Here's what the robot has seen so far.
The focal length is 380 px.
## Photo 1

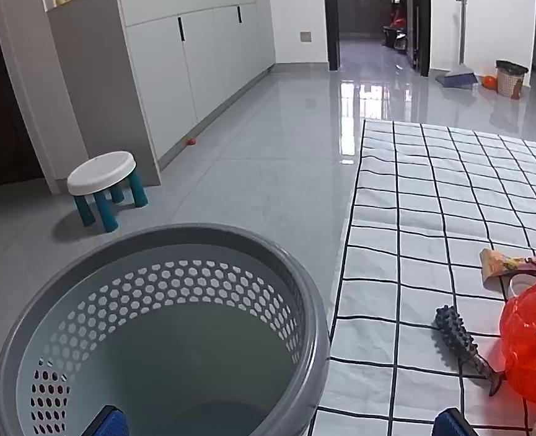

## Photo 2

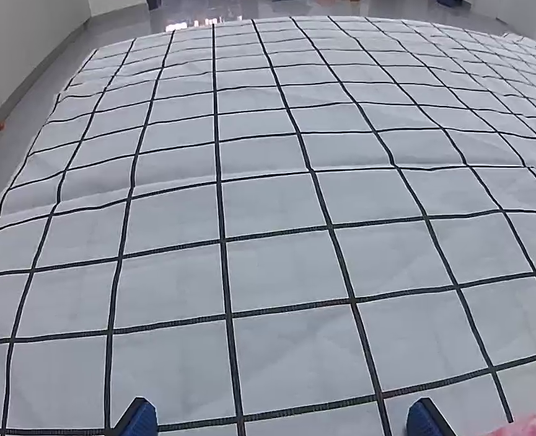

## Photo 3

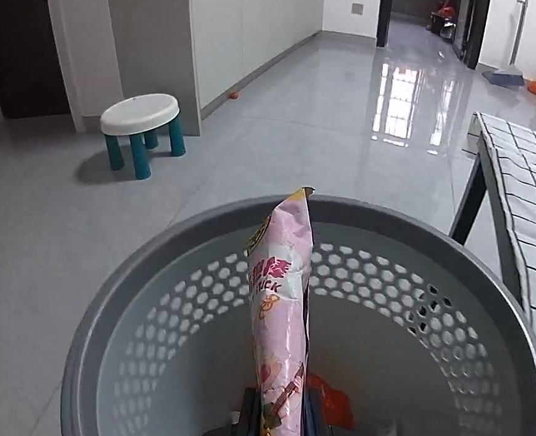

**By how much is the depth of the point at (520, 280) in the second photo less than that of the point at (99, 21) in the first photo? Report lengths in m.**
1.01 m.

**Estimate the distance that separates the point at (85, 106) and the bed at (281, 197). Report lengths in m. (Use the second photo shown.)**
0.20 m.

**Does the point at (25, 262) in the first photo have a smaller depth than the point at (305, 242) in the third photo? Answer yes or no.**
No.

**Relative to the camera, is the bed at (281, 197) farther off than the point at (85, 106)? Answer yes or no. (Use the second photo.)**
No.

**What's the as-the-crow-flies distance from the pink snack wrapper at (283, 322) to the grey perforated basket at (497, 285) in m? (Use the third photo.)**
0.17 m.

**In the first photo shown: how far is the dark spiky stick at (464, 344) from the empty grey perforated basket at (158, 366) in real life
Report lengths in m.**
0.33 m.

